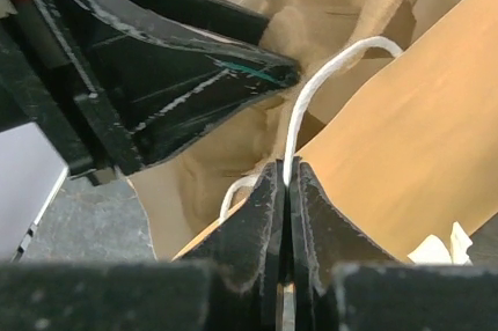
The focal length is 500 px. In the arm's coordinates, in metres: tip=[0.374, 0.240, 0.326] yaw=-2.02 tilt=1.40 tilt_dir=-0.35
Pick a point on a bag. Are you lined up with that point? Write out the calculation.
Bag: at (410, 117)
Going straight down, the gripper lands at: (493, 298)
Offset right in the picture ≈ 0.016 m (measured in the arm's xy plane; from this camera angle, the point appears left of the landing spot)
Offset up in the picture ≈ 0.053 m
Picture right, in the arm's axes = (cos(yaw), sin(yaw)) = (cos(-2.02), sin(-2.02)) = (-0.434, -0.901)
Picture up, in the arm's axes = (-sin(yaw), cos(yaw)) = (0.901, -0.434)
Move = offset right × picture right + offset up × picture up = 0.016 × (-0.434, -0.901) + 0.053 × (0.901, -0.434) = (0.041, -0.037) m
Target = tip + move = (0.374, 0.240) + (0.041, -0.037) = (0.415, 0.203) m
Length of the move = √(0.041² + (-0.037)²) = 0.055 m
Lined up (within 0.02 m)? 0.055 ≥ 0.02, so no
